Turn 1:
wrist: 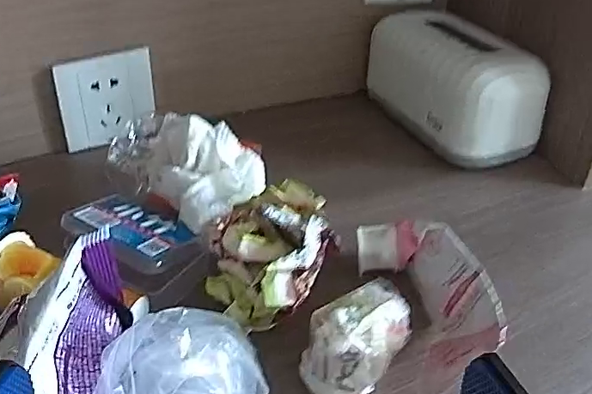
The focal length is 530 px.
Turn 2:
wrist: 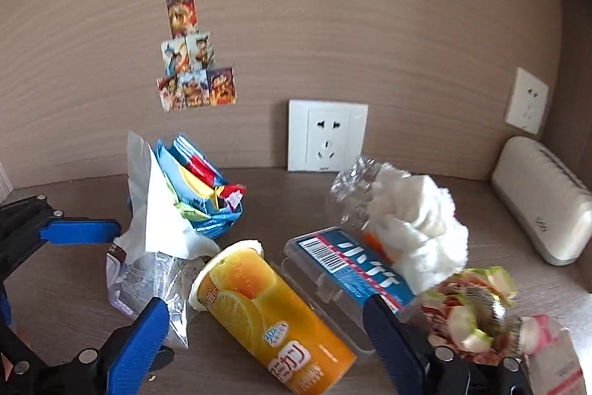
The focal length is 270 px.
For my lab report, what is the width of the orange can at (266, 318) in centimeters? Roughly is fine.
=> 4
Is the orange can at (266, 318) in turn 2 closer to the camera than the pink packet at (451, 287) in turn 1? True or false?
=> True
